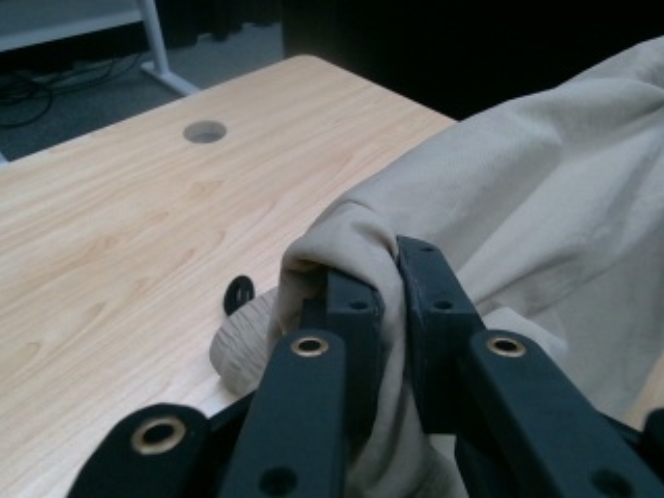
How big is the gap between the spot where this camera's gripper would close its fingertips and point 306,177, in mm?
378

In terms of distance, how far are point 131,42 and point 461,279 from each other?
92.69 inches

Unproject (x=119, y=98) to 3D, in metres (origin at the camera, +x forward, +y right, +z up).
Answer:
(1.842, -0.875, 0.619)

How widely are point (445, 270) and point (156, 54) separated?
2.029 m

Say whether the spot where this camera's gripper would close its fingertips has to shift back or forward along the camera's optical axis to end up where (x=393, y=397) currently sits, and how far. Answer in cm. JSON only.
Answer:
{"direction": "back", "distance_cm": 2.8}

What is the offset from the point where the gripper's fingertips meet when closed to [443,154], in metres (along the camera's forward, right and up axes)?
(0.037, 0.026, 0.038)

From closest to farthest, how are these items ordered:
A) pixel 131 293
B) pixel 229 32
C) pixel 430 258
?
pixel 430 258
pixel 131 293
pixel 229 32

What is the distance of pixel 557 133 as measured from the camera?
16.5 centimetres

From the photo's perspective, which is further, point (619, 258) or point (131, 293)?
point (131, 293)

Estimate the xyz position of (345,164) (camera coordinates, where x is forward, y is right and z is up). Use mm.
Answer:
(500, 15, 93)

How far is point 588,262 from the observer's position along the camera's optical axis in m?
0.155

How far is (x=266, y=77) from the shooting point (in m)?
0.635

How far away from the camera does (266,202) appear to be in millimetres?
447

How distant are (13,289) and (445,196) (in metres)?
0.368

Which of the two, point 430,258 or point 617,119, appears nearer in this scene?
point 430,258

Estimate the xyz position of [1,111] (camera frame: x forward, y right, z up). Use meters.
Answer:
(1.727, -1.279, 0.534)

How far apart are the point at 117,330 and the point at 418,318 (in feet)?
1.032

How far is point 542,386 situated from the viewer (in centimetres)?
6.0

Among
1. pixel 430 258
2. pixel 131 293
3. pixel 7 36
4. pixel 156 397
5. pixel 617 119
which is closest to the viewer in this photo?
pixel 430 258

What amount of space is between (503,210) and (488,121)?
0.038 metres

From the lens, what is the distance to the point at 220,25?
224.8 centimetres

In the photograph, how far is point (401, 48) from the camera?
1084 mm

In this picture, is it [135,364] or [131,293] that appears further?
[131,293]

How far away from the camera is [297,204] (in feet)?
1.471

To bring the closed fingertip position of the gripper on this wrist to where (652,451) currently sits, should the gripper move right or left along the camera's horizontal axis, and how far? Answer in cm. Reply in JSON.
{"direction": "right", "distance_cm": 2.7}

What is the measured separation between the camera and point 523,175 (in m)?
0.154

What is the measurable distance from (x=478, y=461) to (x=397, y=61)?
3.822 ft
